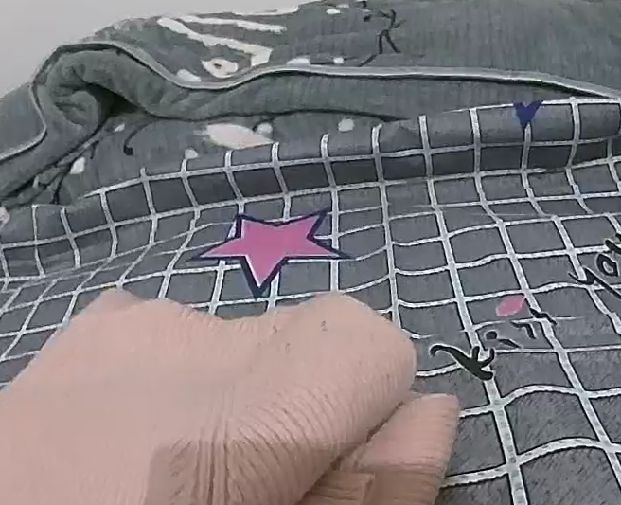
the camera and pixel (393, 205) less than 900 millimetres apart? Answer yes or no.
Yes.
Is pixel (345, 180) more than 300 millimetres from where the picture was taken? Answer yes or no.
Yes.
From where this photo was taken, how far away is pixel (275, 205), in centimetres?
It's roughly 51.8 centimetres from the lens.
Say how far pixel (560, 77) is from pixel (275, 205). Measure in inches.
It's about 11.0 inches.
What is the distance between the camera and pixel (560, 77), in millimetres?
Around 469 millimetres.
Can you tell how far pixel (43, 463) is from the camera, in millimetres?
173 millimetres from the camera.
